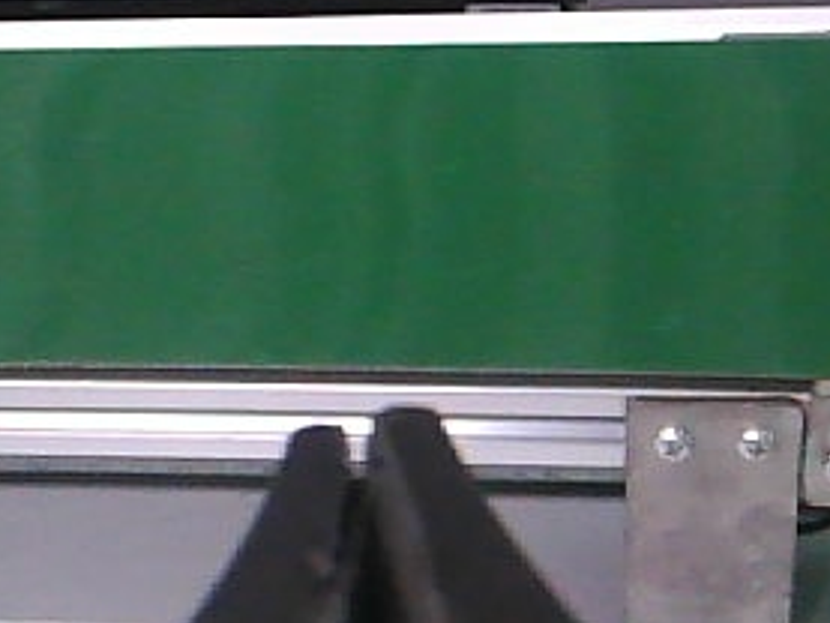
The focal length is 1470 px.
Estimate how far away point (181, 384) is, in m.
0.299
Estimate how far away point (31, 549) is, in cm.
35.7
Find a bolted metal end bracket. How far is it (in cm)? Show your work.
Position in the image: (708, 459)
Edges: (630, 527), (795, 527)
Span in pixels = 795 − 630 = 165 px
True span ≈ 3.2 cm
Depth = focal length × true span ÷ span in pixels = 1470 × 3.2 ÷ 165 = 28.5 cm
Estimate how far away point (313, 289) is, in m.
0.322
